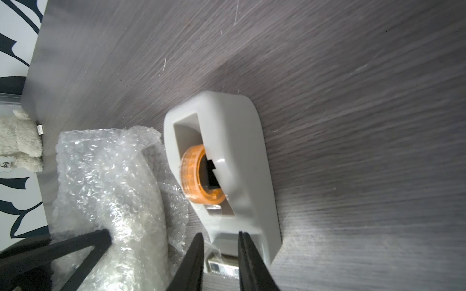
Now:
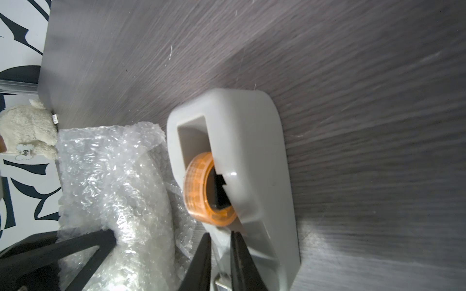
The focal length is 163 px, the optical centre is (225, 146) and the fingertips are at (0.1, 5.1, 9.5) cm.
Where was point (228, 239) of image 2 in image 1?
[218, 221]
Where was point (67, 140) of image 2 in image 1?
[67, 141]
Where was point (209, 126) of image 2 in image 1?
[201, 121]
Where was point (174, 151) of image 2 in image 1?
[170, 144]
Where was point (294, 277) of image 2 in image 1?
[276, 253]
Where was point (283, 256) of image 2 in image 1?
[265, 233]
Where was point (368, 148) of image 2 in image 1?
[326, 137]
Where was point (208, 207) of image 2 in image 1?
[201, 188]
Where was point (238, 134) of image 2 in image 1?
[224, 127]
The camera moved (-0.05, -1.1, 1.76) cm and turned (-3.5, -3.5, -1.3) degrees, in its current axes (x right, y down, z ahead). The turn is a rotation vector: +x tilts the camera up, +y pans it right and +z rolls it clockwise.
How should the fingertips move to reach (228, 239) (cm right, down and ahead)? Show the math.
In image 1: (218, 221)
Lens distortion: small
Corrected for the turn = (218, 221) rotated by (3.5, 3.5, 1.3) degrees = (226, 209)
Shift in y = 209 - 239 = -30 px
Pixels from centre = 209 - 146 = 63 px
Depth = (focal length × move down - pixels from centre × move ahead) / shift = (163 × (-1.1) - 63 × 1.76) / (-30) = (-179.3 - 110.88) / (-30) = -290.18 / (-30) = 9.7 cm
Right of the camera ≈ 0.2 cm
Down from the camera ≈ 5.1 cm
Offset = (right, down, depth) - fingertips = (0.2, 5.1, 9.7) - (0.1, 5.1, 9.5) = (0.1, 0.0, 0.2) cm
Between the fingers? yes
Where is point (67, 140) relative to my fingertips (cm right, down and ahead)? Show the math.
In image 1: (67, 141)
Lens distortion: small
Corrected for the turn = (67, 141) rotated by (3.5, 3.5, 1.3) degrees = (85, 128)
Shift in x = 85 - 67 = 18 px
Pixels from centre = 85 - 225 = -140 px
Depth = (focal length × move right - pixels from centre × move ahead) / shift = (163 × (-0.05) - (-140) × 1.76) / 18 = (-8.15 - (-246.4)) / 18 = 238.25 / 18 = 13.2 cm
Right of the camera = (x - centre x) × depth / focal length = (67 - 225) × 13.2 / 163 = -12.8 cm
Down from the camera = (y - centre y) × depth / focal length = (140 - 146) × 13.2 / 163 = -0.5 cm
Offset = (right, down, depth) - fingertips = (-12.8, -0.5, 13.2) - (0.1, 5.1, 9.5) = (-12.9, -5.6, 3.7) cm
Between the fingers? no
